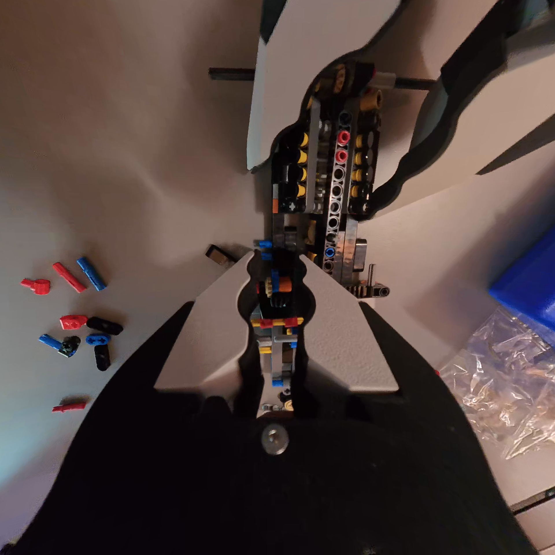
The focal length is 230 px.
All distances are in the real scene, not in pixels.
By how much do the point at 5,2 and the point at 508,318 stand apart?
369 mm

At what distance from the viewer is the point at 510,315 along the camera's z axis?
0.607 feet

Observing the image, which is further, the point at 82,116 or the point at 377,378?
the point at 82,116

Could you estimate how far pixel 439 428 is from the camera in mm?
55

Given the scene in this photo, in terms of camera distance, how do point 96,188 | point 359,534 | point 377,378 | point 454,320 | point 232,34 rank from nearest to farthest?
point 359,534, point 377,378, point 232,34, point 96,188, point 454,320

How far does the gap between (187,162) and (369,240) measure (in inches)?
5.10

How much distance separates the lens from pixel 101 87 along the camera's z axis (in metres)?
0.130

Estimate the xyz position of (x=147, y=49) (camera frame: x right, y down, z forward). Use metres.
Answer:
(-0.070, -0.123, 0.125)

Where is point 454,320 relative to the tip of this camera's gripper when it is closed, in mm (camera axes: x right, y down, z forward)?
(141, 49, 33)

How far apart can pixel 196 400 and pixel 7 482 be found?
1.050 feet

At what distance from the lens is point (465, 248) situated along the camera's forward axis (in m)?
0.168

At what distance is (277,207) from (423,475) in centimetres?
12.9

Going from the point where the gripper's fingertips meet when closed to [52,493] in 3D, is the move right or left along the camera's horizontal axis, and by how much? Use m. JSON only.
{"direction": "left", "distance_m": 0.044}

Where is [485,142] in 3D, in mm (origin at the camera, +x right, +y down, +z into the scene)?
(75, -49, 84)

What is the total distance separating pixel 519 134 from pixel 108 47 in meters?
0.193

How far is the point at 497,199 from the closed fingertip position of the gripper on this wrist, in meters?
0.153

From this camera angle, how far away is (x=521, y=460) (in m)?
0.240

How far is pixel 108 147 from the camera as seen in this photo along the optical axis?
0.456 ft

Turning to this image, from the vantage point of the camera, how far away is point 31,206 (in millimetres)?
147

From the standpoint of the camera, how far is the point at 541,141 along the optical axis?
79mm

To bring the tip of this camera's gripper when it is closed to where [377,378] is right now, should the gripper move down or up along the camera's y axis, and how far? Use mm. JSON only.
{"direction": "down", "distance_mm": 43}

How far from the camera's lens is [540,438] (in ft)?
0.725

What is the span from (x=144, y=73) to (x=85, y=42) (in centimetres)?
3.1

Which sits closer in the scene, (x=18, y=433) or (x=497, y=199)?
(x=497, y=199)

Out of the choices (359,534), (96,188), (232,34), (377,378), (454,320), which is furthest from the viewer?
(454,320)

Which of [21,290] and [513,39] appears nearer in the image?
[513,39]

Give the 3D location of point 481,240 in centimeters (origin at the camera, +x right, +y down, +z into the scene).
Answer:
(14.6, -2.7, 16.6)
